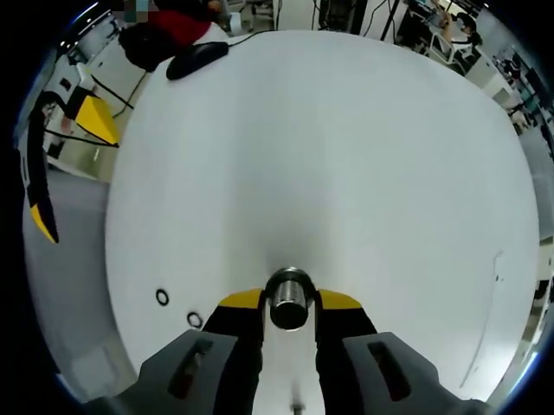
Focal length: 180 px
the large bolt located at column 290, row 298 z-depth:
3.4 inches
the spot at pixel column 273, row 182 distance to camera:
6.0 inches
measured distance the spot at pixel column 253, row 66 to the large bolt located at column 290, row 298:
10.4 inches
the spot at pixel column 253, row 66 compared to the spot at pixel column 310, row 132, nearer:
The spot at pixel column 310, row 132
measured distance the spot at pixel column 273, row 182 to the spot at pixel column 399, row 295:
6.0 inches
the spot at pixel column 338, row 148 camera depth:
6.2 inches
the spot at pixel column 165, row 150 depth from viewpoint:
6.6 inches
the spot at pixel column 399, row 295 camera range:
5.1 inches
